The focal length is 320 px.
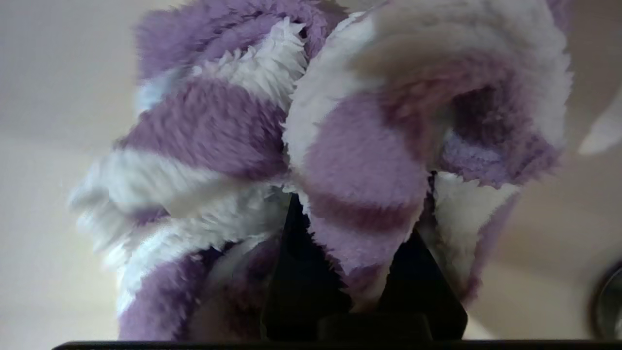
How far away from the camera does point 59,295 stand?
0.128m

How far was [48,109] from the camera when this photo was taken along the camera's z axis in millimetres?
113

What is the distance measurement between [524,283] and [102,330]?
0.613ft

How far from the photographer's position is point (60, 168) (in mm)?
119

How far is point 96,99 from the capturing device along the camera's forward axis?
0.118 meters

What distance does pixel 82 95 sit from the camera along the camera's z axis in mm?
116

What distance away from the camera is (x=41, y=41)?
0.108 m

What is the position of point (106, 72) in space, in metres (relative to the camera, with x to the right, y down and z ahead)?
(-0.076, -0.040, 0.117)

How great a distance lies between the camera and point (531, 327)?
0.141 m

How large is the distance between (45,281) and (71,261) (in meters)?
0.011

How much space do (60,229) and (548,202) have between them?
7.82 inches

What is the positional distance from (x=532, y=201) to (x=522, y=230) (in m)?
0.013

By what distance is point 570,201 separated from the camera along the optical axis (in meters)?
0.131

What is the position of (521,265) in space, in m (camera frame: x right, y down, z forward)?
(0.091, 0.037, 0.137)

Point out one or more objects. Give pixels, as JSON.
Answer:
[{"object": "purple-and-white striped towel", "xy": [340, 146]}]
